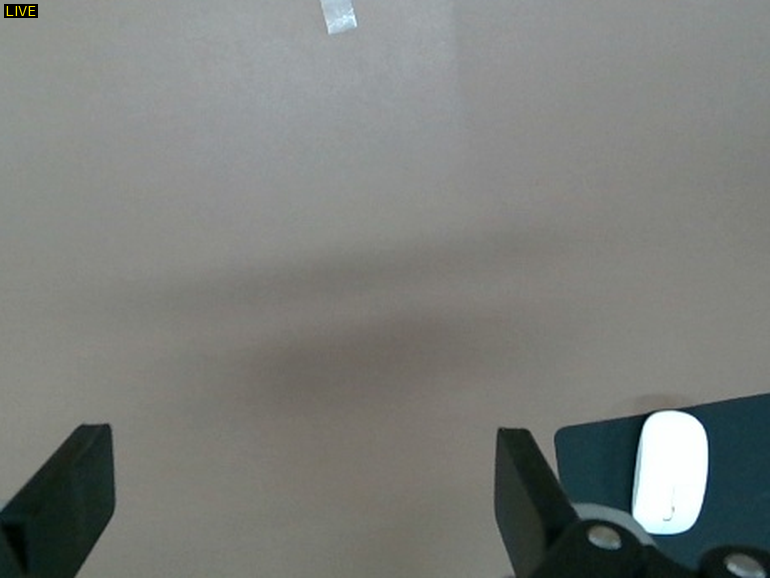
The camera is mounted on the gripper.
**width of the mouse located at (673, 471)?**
0.06 metres

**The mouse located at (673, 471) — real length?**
0.11 metres

